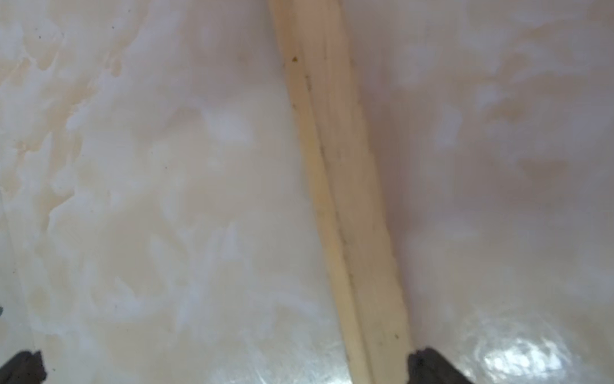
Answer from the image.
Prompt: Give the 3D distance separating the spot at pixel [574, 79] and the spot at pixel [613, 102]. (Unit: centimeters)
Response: ~1.1 cm

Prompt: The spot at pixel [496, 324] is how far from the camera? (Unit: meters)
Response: ~0.143 m

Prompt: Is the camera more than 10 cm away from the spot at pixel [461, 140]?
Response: yep

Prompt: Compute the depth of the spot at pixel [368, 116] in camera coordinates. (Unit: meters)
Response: ~0.134 m

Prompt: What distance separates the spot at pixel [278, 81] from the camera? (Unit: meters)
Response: ~0.134 m

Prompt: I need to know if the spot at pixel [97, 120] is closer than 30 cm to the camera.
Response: yep

